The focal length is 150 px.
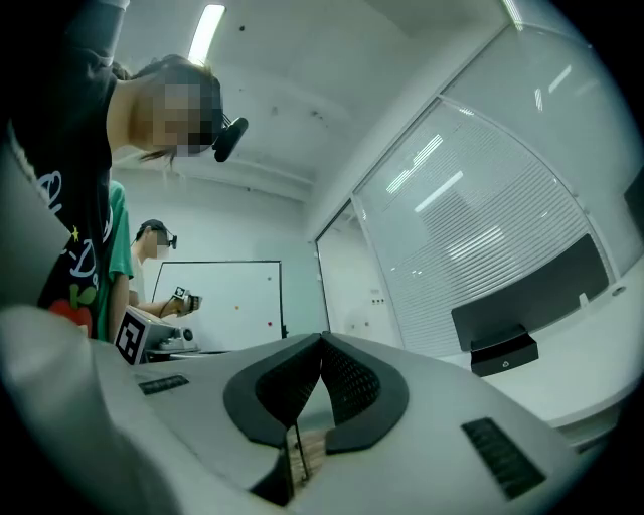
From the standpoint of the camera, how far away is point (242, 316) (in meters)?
1.020

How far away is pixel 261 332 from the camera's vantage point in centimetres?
100.6

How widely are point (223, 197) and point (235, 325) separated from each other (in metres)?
2.059

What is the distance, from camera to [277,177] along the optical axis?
2.429 meters

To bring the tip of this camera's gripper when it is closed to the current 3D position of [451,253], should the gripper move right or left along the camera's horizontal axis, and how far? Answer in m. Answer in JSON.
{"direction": "right", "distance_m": 0.719}

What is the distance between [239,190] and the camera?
227.6 centimetres

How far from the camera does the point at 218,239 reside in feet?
5.713

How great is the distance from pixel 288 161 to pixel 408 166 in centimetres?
200.1

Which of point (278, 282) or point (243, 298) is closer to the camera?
point (243, 298)

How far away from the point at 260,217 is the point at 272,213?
206 mm

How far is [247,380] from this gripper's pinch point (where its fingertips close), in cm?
6.3

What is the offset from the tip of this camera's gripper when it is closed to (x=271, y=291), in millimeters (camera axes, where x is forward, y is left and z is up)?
(1072, 413, -225)

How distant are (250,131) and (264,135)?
22.0 cm

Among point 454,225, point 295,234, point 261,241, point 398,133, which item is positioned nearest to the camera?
point 454,225

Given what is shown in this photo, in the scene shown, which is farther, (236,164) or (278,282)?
(236,164)

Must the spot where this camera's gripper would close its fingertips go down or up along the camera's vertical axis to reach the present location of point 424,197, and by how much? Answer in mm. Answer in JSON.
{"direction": "up", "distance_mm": 450}

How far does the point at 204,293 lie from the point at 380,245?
1.443m

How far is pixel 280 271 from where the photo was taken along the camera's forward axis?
4.232 ft

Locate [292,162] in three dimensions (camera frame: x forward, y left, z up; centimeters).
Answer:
(230.6, 52.2, 159.5)

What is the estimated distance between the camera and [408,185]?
993 mm

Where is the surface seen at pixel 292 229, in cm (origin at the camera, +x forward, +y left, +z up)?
(221.3, 45.9, 40.1)

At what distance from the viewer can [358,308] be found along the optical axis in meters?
1.566

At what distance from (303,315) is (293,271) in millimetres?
557

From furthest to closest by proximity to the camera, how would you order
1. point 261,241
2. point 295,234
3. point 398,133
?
point 295,234
point 261,241
point 398,133

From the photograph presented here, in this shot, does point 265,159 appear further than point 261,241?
Yes

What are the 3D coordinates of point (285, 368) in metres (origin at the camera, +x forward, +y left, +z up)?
(0.068, 0.020, -0.058)

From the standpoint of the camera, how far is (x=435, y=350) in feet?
2.201
